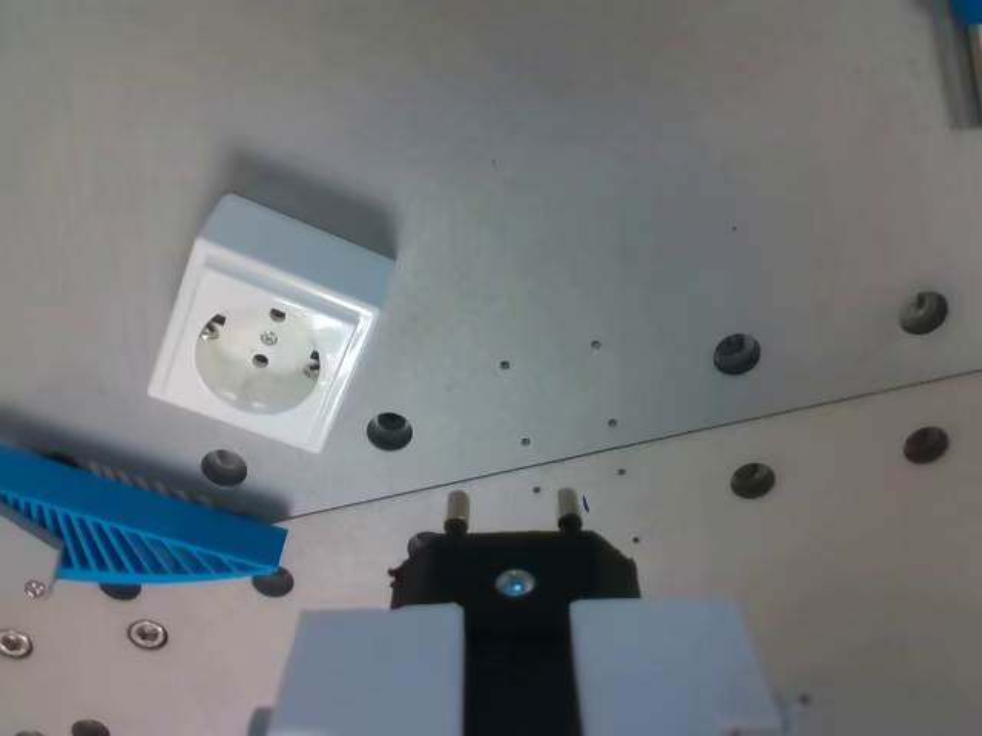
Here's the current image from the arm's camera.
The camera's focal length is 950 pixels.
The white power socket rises 5.0 cm from the table.
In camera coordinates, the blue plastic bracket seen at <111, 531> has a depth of 35.4 cm.
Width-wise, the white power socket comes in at 5.8 cm.
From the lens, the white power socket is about 31.4 cm away.
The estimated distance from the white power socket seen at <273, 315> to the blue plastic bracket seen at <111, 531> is 11.2 cm.
